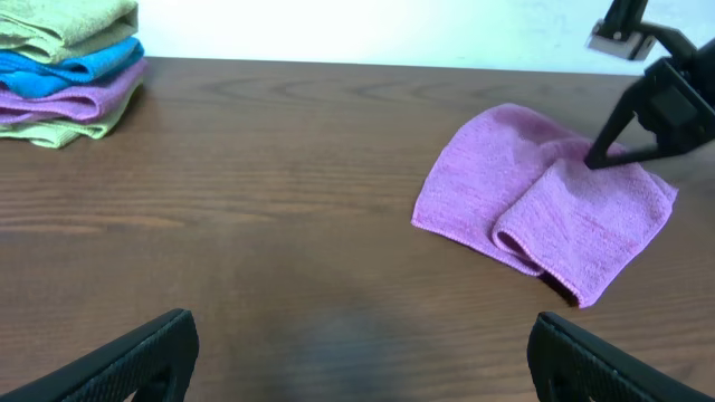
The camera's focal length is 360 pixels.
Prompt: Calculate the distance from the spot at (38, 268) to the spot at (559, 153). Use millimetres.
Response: About 493 millimeters

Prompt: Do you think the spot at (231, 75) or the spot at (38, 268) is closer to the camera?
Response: The spot at (38, 268)

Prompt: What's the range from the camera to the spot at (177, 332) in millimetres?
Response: About 86 millimeters

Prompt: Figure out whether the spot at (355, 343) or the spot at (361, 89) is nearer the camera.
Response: The spot at (355, 343)

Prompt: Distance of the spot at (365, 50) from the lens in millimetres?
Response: About 602 millimeters

